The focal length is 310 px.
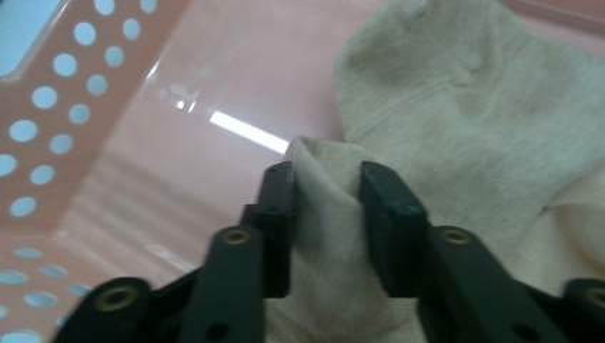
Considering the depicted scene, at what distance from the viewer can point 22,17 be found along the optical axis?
7.31 inches

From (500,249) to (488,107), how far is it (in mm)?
46

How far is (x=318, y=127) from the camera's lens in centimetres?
14.1

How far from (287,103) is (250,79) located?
0.076ft

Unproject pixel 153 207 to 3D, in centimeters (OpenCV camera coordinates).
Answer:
(-6.9, 1.7, 14.4)

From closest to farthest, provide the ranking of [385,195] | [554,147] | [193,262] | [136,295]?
[136,295]
[385,195]
[554,147]
[193,262]

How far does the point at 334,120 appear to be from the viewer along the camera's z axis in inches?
5.53

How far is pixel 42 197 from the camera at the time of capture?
13.5 centimetres

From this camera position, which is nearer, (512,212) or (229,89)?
(512,212)

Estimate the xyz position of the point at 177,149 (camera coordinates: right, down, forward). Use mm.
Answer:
(-60, -11, 149)

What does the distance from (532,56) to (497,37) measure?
1.3cm

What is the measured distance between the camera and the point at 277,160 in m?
0.141

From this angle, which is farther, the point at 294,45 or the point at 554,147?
the point at 294,45

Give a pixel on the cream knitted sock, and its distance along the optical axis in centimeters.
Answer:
[457,122], 10.4 centimeters

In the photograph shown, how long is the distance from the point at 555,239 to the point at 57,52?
0.186 metres

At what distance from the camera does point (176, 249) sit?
13.8 centimetres

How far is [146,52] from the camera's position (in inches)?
6.03

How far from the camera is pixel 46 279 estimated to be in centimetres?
11.7
